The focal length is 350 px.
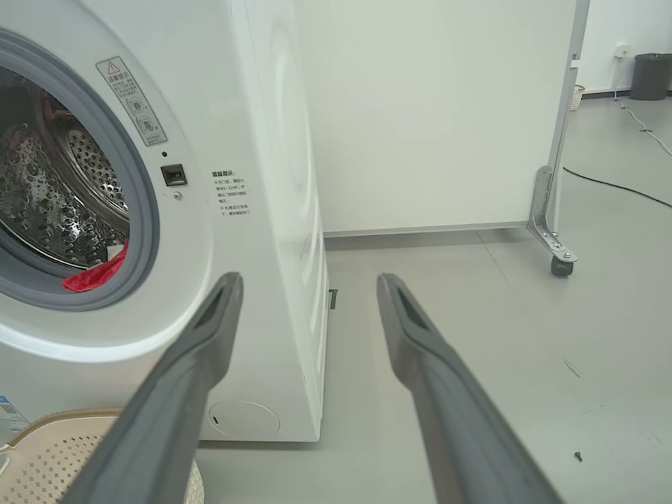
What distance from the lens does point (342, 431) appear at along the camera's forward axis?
521 millimetres

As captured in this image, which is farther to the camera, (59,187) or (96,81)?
(59,187)

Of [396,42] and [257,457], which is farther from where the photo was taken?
[396,42]

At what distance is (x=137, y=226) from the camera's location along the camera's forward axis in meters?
0.313

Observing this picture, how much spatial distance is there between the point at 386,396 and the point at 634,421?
13.58 inches

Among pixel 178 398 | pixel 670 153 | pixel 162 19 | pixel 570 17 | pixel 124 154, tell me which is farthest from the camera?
pixel 670 153

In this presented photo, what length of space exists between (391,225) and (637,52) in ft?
7.869

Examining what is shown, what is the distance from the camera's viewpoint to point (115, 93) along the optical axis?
0.835ft

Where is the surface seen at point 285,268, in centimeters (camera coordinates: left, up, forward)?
(5.1, -1.6, 33.8)

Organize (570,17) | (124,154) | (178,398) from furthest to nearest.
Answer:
(570,17), (124,154), (178,398)

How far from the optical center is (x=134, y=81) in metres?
0.250

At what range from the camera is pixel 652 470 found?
1.495 ft

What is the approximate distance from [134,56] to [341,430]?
527mm

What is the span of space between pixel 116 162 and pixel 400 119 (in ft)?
2.051

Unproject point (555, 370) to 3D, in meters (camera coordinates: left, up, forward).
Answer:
(-0.358, -0.195, 0.603)

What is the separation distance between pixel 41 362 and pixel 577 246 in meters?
1.110

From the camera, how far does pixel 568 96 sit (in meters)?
0.736

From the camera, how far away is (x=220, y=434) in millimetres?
476

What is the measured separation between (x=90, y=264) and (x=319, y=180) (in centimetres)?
54.5

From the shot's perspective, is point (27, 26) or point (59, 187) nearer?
point (27, 26)

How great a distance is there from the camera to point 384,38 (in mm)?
677

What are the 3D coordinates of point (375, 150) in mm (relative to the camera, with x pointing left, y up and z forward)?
(-89, 234, 807)

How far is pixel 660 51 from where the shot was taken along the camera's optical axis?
7.039 feet
